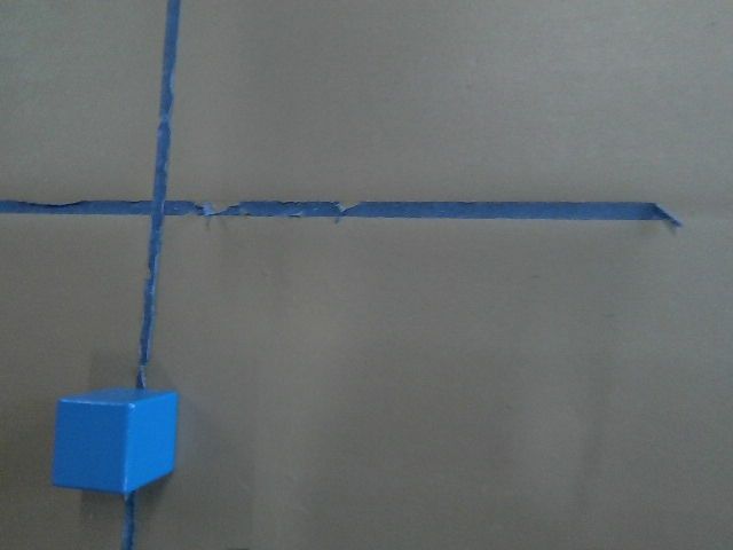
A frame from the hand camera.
As seen in the photo, which lies farther from the camera: the spot at pixel (651, 69) or the spot at pixel (77, 118)?
[A] the spot at pixel (77, 118)
[B] the spot at pixel (651, 69)
Answer: [A]
Looking at this photo, what's the depth of the spot at pixel (439, 323)?
[A] 311 mm
[B] 211 mm
Answer: [A]
If I'm looking through this camera, how far away is the spot at pixel (29, 115)?
[A] 383 mm
[B] 601 mm
[C] 245 mm
Answer: [A]
How far into the scene is the spot at pixel (426, 317), counting from the camera?
[A] 130 mm
[B] 313 mm
[C] 202 mm
Answer: [B]
Estimate how far from the lens the spot at pixel (495, 75) is.
[A] 316 mm
[B] 206 mm
Answer: [A]
Checking: how far is the spot at pixel (491, 484) from my camera right now?
[A] 141 mm
[B] 431 mm
[C] 297 mm
[D] 205 mm
Answer: [C]
